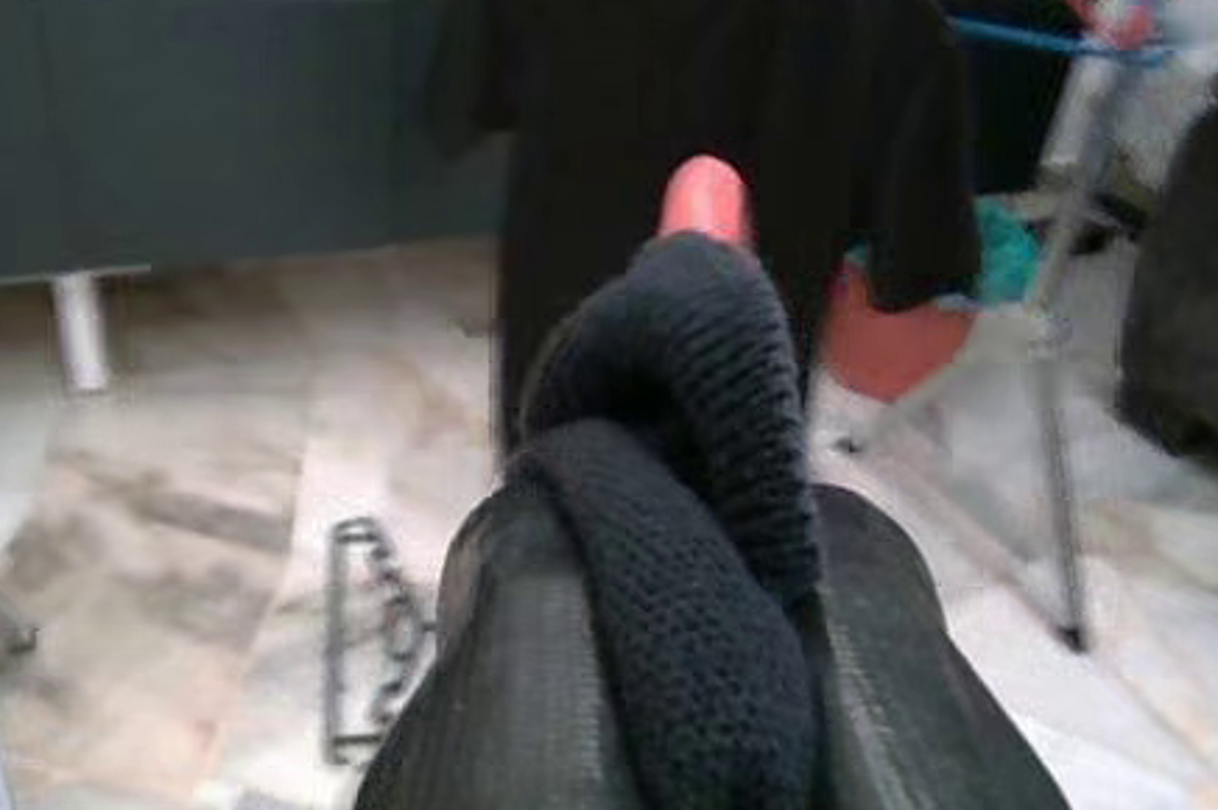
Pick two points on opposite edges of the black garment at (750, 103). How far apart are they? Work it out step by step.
True span ≈ 35.7 cm
Opposite edges: (514, 155), (956, 58)
Span in the image = √((956 - 514)² + (155 - 58)²) = 453 px
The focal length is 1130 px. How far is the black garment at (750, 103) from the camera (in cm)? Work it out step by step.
Depth = focal length · true span / span in the image = 1130 · 35.7 / 453 = 89.1 cm
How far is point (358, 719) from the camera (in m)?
1.08
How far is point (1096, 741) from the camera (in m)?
1.16
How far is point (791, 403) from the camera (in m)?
0.07
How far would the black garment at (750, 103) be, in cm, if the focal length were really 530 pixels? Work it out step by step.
Depth = focal length · true span / span in the image = 530 · 35.7 / 453 = 41.8 cm
